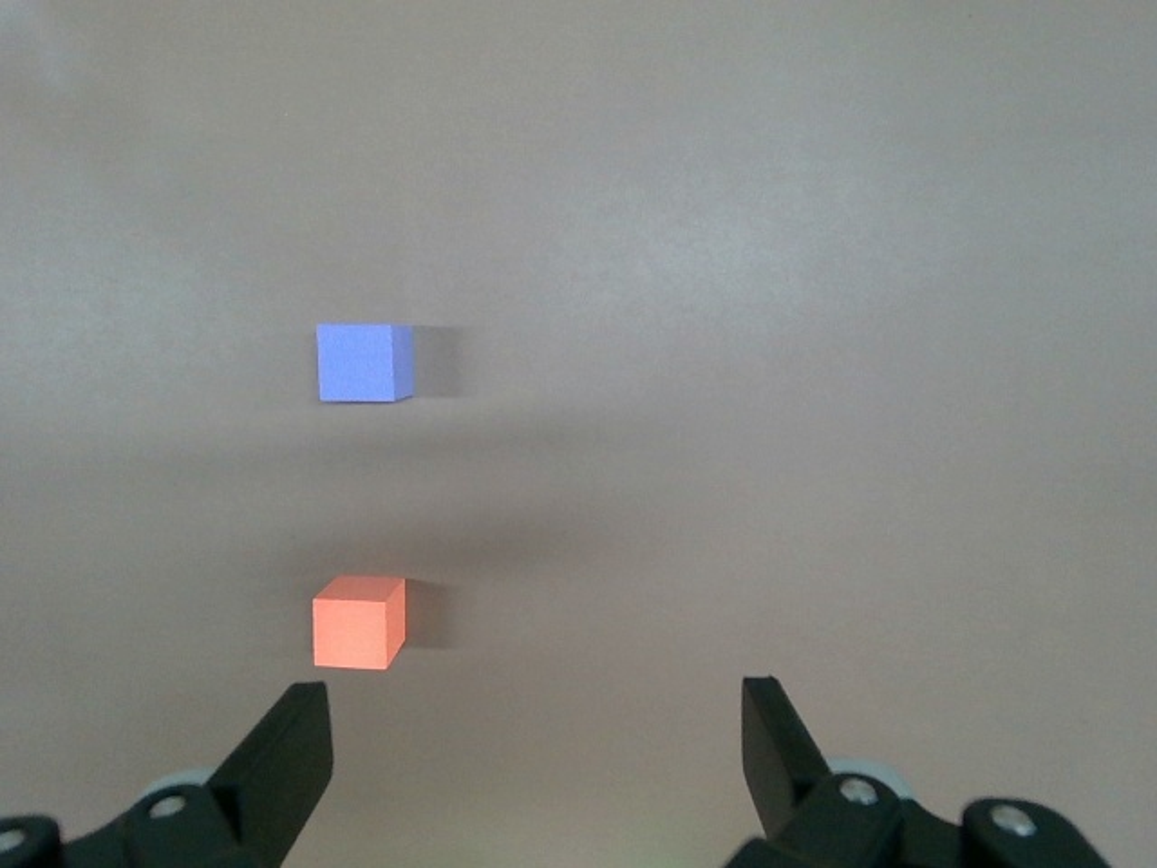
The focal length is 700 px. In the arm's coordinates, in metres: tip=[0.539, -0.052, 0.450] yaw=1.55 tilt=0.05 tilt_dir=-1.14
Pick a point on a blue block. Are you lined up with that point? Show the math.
Blue block: pixel (364, 357)
Where the gripper would land: (588, 433)
Offset right in the picture ≈ -0.174 m
Offset up in the picture ≈ 0.070 m
Picture right, in the arm's axes = (cos(yaw), sin(yaw)) = (cos(1.55), sin(1.55)) = (0.021, 1.000)
Picture up, in the arm's axes = (-sin(yaw), cos(yaw)) = (-1.000, 0.021)
Move = offset right × picture right + offset up × picture up = -0.174 × (0.021, 1.000) + 0.070 × (-1.000, 0.021) = (-0.074, -0.173) m
Target = tip + move = (0.539, -0.052) + (-0.074, -0.173) = (0.465, -0.225) m
Distance to move = √((-0.074)² + (-0.173)²) = 0.188 m
Lined up (within 0.02 m)? 0.188 ≥ 0.02, so no
